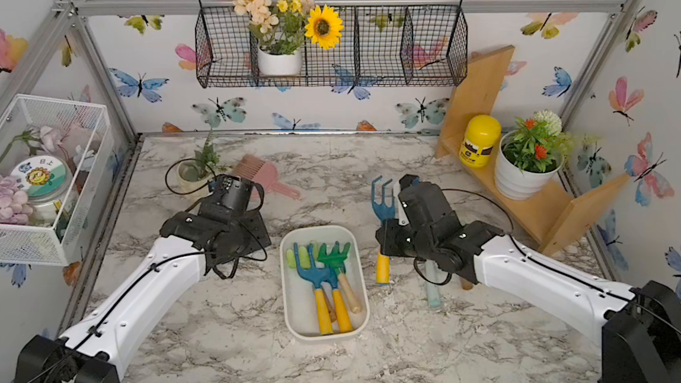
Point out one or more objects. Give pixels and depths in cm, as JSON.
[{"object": "white pot red flowers", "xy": [530, 153], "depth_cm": 88.5}, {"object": "wooden corner shelf", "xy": [547, 216], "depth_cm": 96.6}, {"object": "yellow jar", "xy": [483, 131], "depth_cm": 99.5}]
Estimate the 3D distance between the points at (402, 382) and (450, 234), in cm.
33.7
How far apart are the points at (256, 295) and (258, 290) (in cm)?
1.1
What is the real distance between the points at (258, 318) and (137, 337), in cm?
45.7
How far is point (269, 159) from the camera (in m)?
1.182
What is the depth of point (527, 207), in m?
0.994
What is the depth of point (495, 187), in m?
1.026
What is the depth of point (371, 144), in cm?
122.7
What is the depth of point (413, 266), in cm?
77.3
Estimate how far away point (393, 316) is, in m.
0.914
